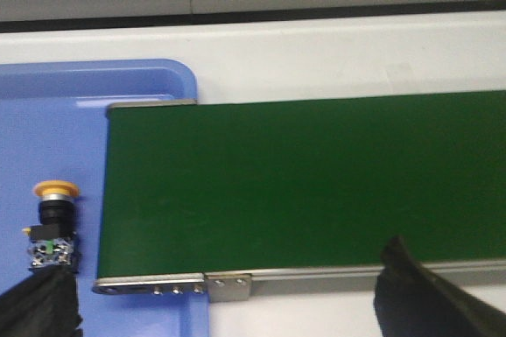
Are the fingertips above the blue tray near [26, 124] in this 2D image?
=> no
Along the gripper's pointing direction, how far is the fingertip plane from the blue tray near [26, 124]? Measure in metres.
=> 0.341 metres
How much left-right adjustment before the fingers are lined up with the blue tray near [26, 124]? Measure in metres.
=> left by 0.197 metres
